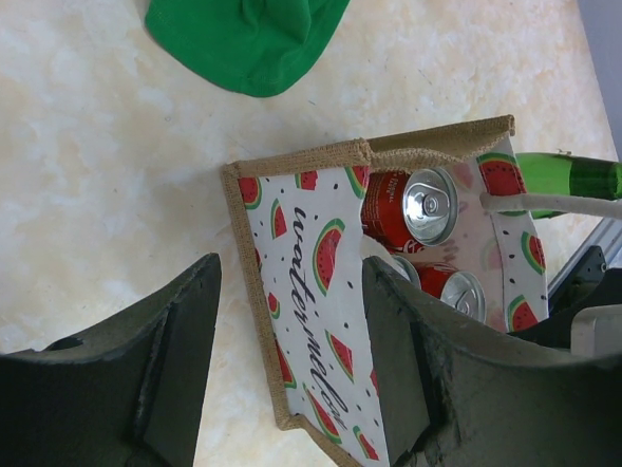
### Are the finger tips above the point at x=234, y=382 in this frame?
yes

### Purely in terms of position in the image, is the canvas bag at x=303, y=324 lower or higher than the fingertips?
lower

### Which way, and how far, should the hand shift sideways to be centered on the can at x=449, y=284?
right: 4.2 inches

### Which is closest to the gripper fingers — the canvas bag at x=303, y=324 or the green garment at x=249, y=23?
the canvas bag

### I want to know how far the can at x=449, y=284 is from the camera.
about 11.0 inches

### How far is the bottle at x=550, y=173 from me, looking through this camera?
about 14.5 inches

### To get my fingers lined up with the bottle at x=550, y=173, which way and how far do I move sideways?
right: 9.2 inches

